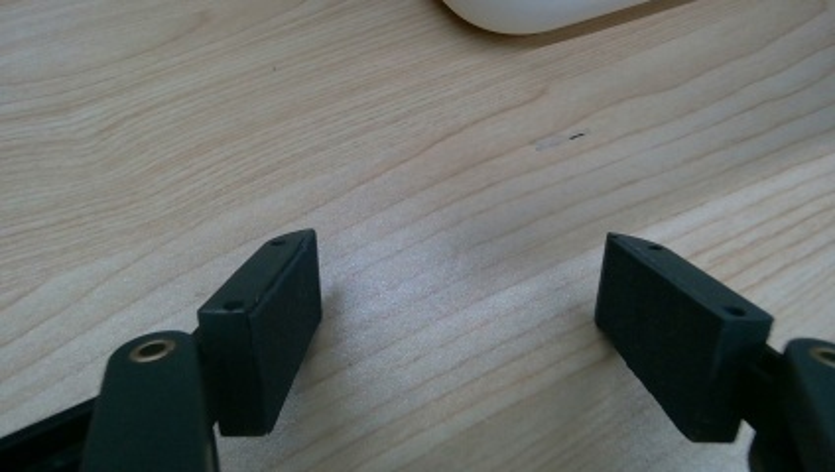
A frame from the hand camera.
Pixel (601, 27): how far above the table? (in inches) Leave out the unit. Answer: 0.0
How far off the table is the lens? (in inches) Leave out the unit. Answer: 4.0
